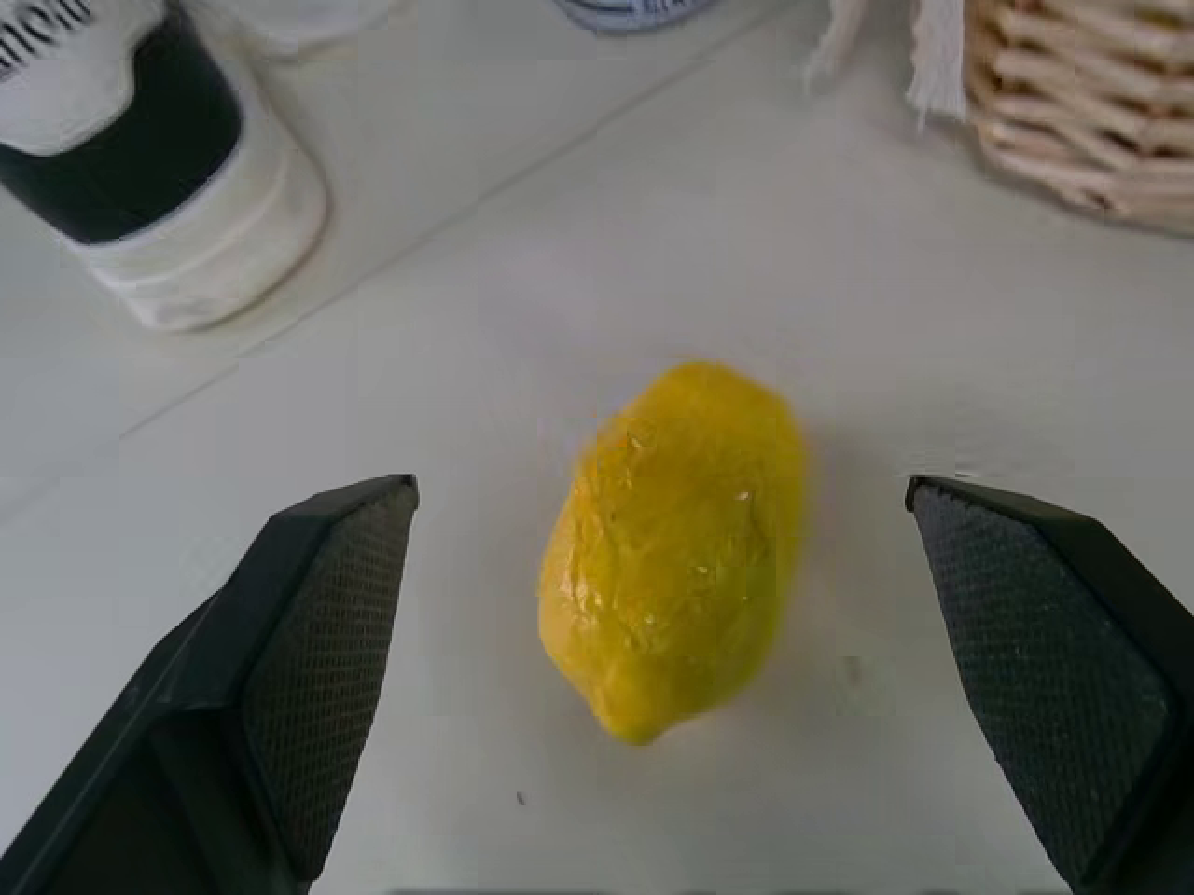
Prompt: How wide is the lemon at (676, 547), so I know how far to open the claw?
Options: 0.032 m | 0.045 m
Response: 0.045 m

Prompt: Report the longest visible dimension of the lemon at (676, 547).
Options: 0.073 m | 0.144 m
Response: 0.073 m

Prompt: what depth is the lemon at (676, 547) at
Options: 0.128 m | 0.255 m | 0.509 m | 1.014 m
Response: 0.128 m

